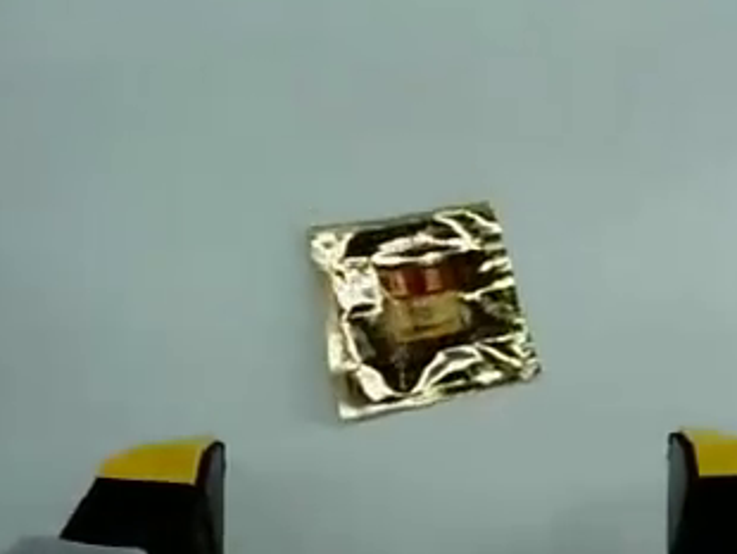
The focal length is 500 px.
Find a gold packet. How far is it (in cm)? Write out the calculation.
Location: (424, 317)
Opposite edges: (328, 325), (515, 289)
Span in pixels = √((515 − 328)² + (325 − 289)²) = 190 px
Physical span ≈ 6.2 cm
Depth = focal length × physical span ÷ span in pixels = 500 × 6.2 ÷ 190 = 16.3 cm
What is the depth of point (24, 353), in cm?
12.8
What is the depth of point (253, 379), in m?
0.140
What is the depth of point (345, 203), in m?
0.172
